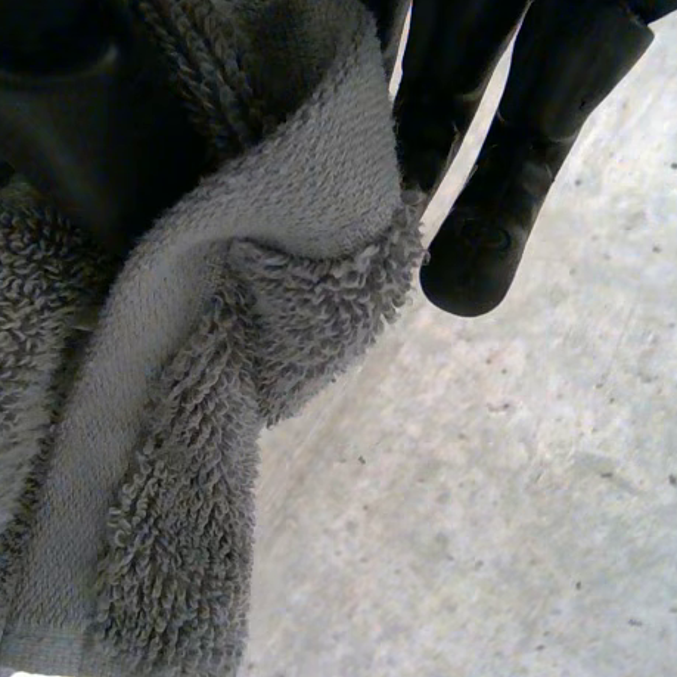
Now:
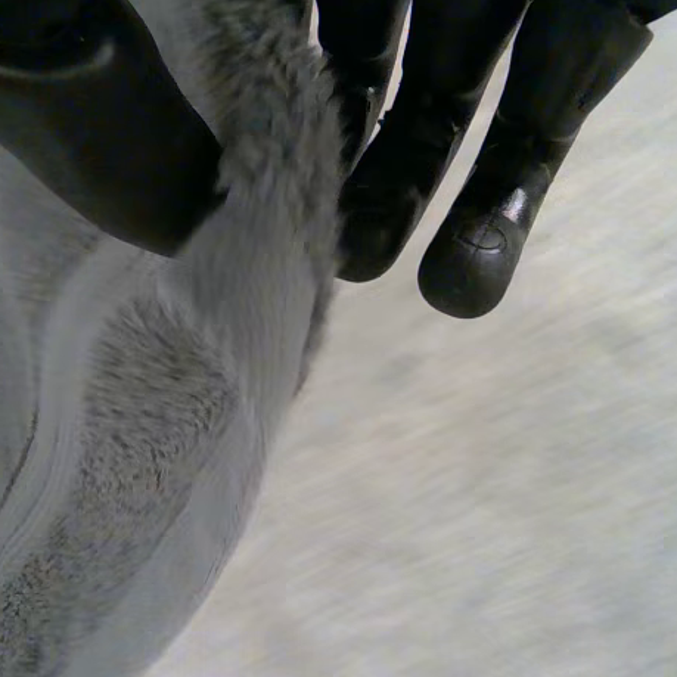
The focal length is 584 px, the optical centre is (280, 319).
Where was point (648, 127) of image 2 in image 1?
[557, 286]
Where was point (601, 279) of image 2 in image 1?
[566, 425]
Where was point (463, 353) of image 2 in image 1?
[481, 521]
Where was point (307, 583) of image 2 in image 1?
out of view
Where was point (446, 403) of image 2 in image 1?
[482, 570]
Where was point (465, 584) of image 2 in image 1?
out of view
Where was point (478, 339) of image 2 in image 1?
[489, 506]
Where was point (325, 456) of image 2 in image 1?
[402, 646]
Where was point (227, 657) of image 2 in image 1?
out of view
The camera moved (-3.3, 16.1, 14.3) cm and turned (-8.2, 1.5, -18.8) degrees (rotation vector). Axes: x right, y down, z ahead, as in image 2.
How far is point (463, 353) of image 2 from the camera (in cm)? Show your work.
Match in image 1: (481, 521)
Lens distortion: small
With the camera's turn undone = (481, 521) rotated by (8.2, -1.5, 18.8) degrees = (397, 480)
Parallax in y = 480 − 353 = 127 px
Pixels from centre = 480 − 319 = 161 px
Depth = (focal length × move down − pixels from centre × move ahead) ÷ parallax = (584 × 16.1 − 161 × 14.3) ÷ 127 = (9402.4 − 2302.3) ÷ 127 = 7100.1 ÷ 127 = 55.9 cm
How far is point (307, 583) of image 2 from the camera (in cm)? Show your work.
Match in image 1: out of view, so can't triangulate
Depth by eye ≈ 51.6 cm
